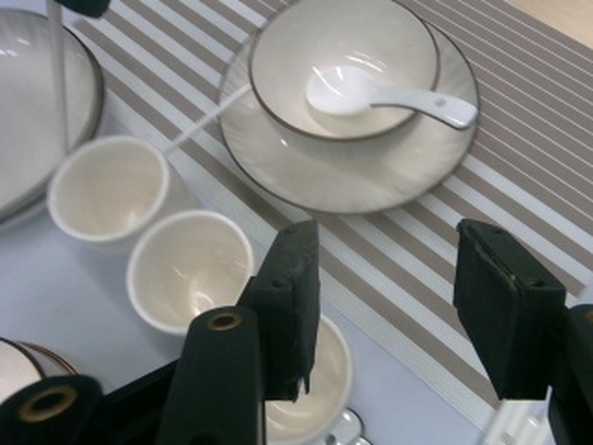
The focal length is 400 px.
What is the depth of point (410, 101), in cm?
22.4
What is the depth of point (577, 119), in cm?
31.4
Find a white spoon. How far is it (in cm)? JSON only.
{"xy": [345, 89], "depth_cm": 27.6}
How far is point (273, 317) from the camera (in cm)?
7.3
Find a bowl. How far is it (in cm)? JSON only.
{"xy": [189, 271], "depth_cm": 24.1}
